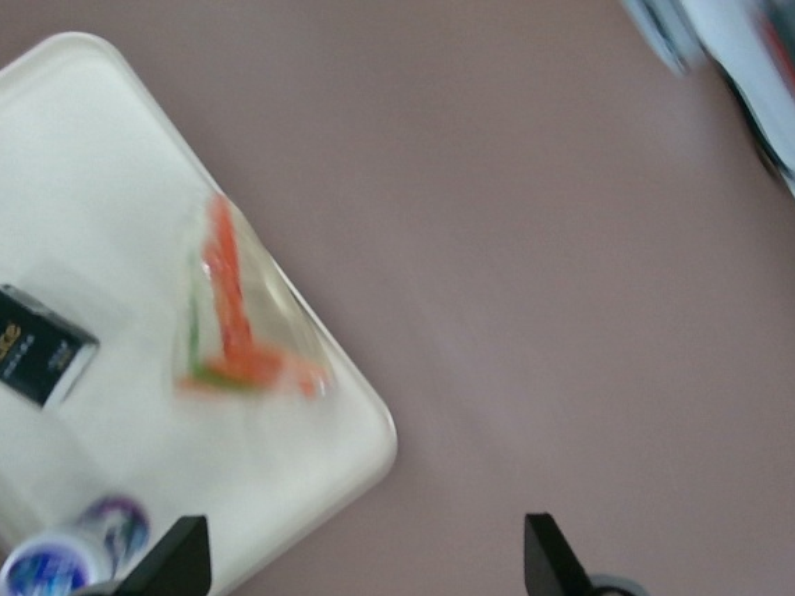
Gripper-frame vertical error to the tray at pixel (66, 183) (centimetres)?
Move the gripper 13.2 centimetres up.
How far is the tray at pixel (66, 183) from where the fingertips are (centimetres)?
About 36.7 centimetres from the tray at pixel (66, 183).
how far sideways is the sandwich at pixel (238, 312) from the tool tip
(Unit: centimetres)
I'd say 11.1 centimetres left.
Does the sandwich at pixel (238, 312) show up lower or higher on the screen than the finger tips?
The sandwich at pixel (238, 312) is higher in the photo.
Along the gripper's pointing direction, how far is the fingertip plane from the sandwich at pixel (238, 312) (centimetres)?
Still 23.6 centimetres.
